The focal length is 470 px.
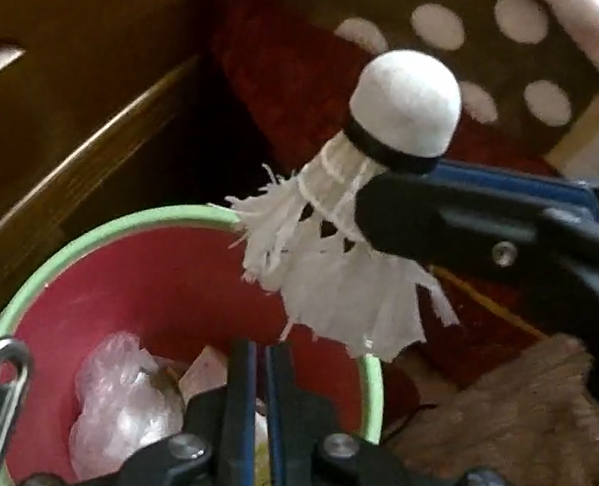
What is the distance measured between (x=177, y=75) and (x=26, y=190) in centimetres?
14.0

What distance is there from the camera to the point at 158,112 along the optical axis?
1.064ft

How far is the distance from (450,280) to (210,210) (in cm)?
21.2

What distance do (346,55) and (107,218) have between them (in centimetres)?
21.7

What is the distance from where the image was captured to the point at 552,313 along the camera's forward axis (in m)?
0.067

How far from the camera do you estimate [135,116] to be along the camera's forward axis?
0.301 m

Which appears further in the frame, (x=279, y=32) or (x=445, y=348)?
(x=445, y=348)

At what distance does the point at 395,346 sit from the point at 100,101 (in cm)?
22.9

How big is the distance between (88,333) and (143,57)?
216 mm

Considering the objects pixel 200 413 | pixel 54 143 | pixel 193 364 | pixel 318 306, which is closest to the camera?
pixel 200 413

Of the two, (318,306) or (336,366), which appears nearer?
(318,306)

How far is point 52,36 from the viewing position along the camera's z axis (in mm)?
190

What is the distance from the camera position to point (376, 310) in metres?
0.131

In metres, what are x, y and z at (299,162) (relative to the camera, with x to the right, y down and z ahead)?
(0.000, -0.066, 0.374)

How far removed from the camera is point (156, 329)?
400 millimetres

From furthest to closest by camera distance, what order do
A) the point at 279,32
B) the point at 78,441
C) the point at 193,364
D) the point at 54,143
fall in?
1. the point at 193,364
2. the point at 78,441
3. the point at 279,32
4. the point at 54,143

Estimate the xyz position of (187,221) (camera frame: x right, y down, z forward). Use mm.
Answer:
(-73, -14, 298)

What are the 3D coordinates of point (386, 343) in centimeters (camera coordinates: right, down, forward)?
(2.6, 3.0, 13.6)

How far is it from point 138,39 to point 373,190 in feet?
0.724

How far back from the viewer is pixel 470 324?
410 mm

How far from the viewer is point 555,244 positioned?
72mm

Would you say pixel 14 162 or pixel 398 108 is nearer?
pixel 398 108

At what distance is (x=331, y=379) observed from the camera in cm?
30.3
